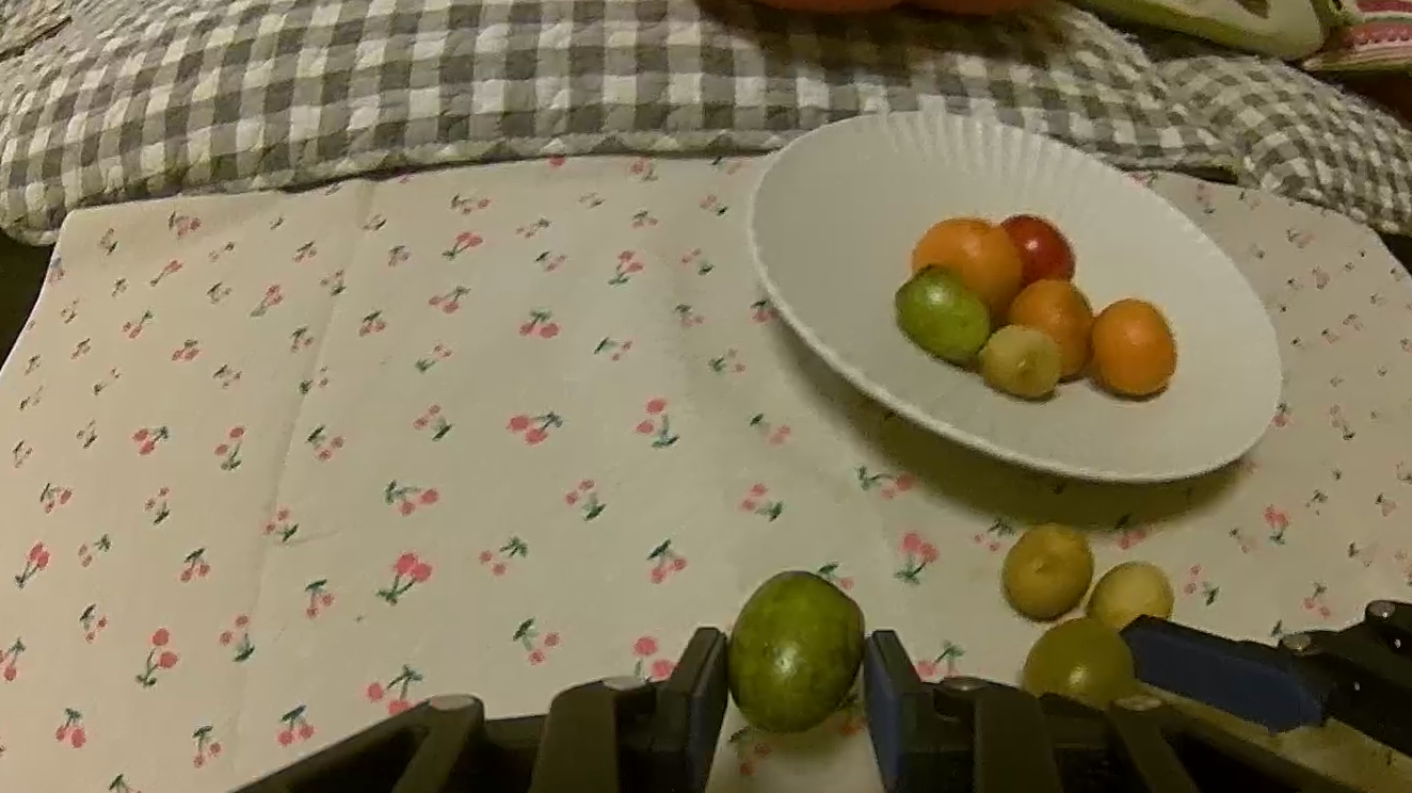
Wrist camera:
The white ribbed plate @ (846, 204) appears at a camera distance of 12.1 inches.
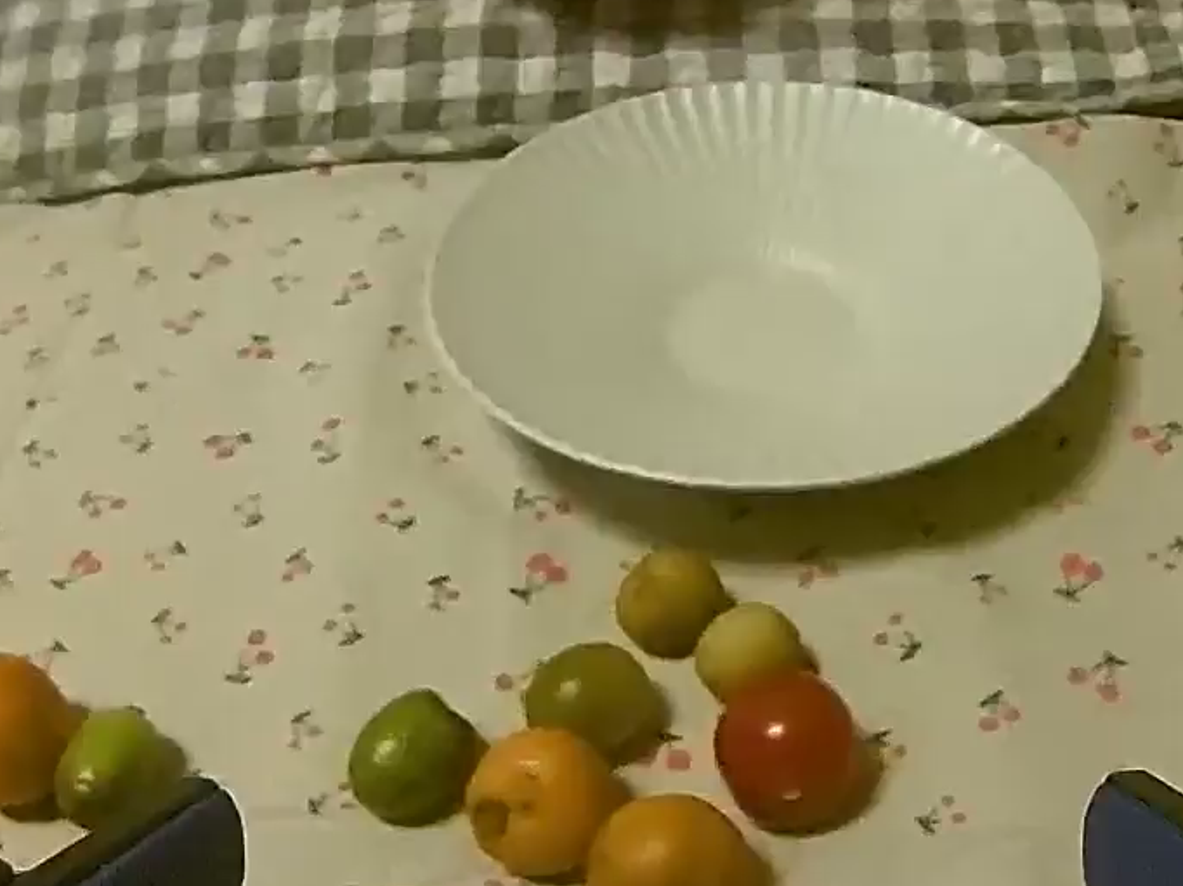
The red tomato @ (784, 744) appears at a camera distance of 11.6 inches.
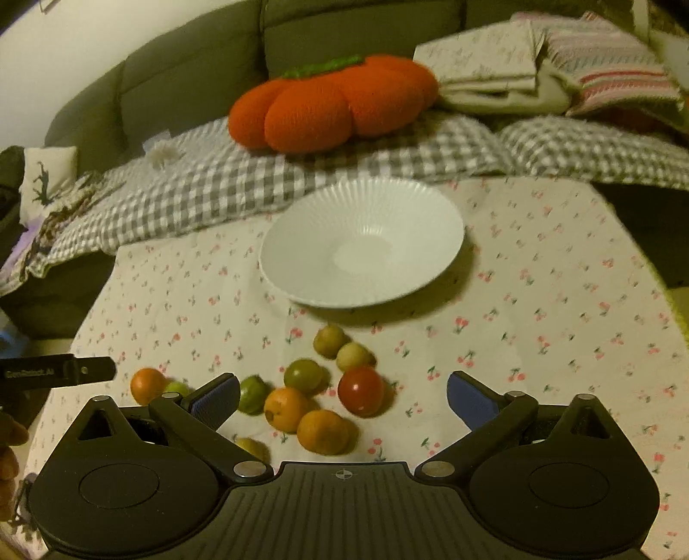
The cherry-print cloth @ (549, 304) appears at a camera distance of 10.2 inches.
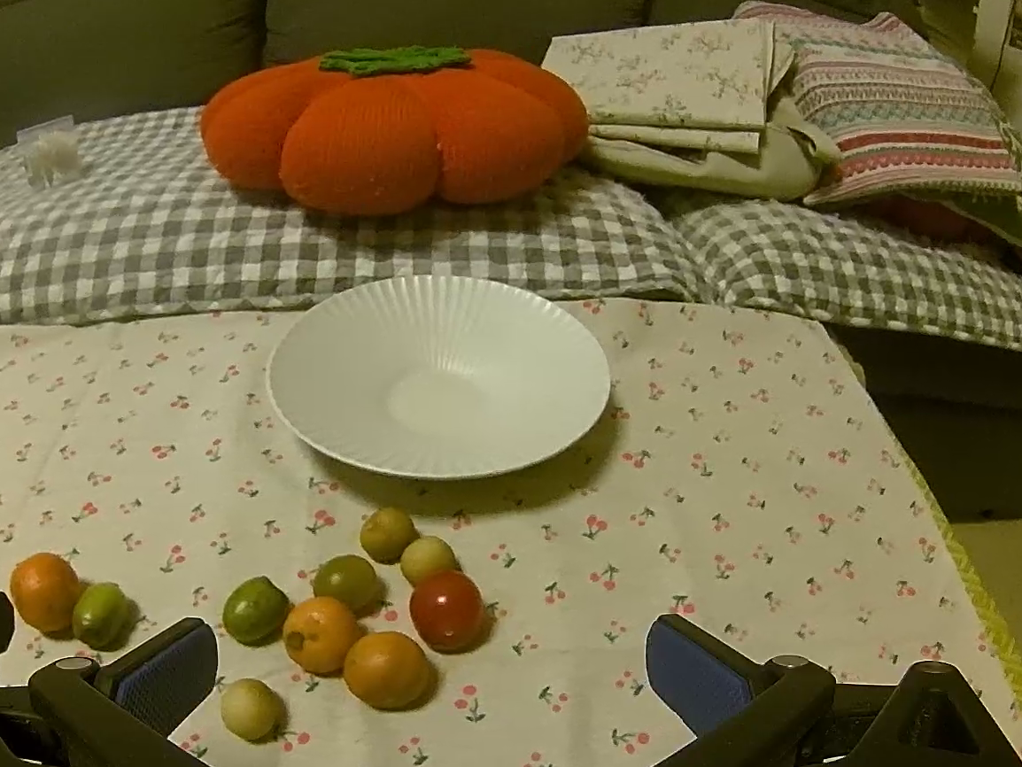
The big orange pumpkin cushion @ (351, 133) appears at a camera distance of 18.3 inches.
